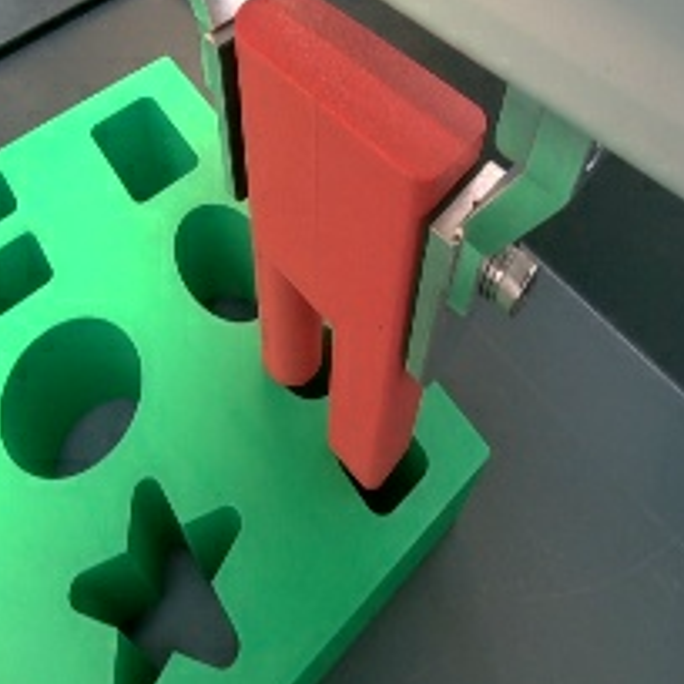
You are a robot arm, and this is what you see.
### What distance separates pixel [263, 410] from the camera? Round it. Answer in a sentence.
In this image, the depth of pixel [263, 410] is roughly 19 cm.

### Hey, which is nearer the camera, pixel [608, 296] or pixel [78, 95]? Answer in a sentence.
Depth-wise, of pixel [608, 296] and pixel [78, 95], the nearer is pixel [608, 296].

### Depth order question: does pixel [393, 226] come after pixel [189, 326] going away from the camera?
no

